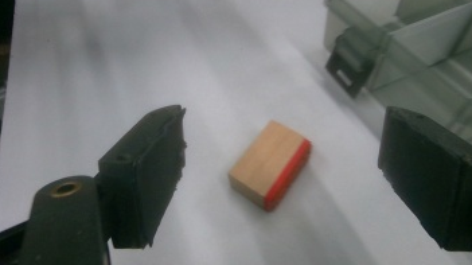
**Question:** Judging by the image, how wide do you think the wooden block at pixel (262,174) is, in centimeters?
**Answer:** 2.5 cm.

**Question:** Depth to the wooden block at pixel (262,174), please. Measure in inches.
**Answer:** 5.0 in.

